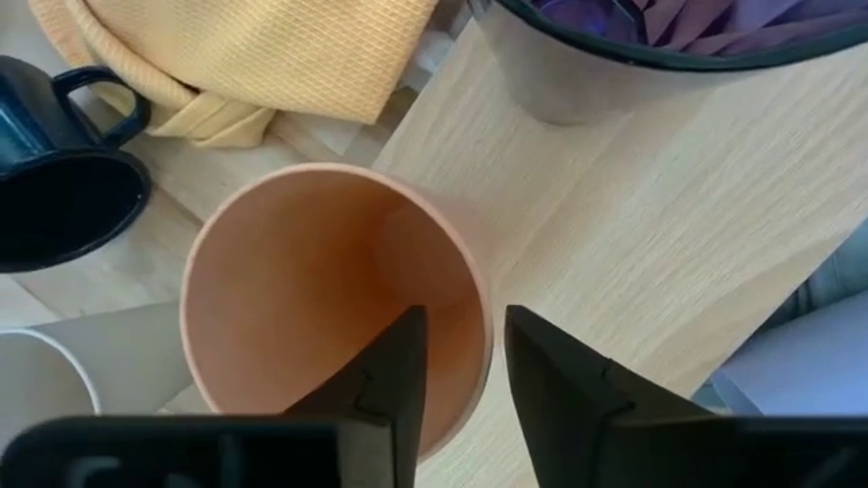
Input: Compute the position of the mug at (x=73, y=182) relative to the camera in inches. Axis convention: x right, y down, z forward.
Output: -8.8, -1.6, 10.8
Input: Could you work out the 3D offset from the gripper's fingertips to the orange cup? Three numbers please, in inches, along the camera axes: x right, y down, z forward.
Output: -1.9, -0.7, 2.2
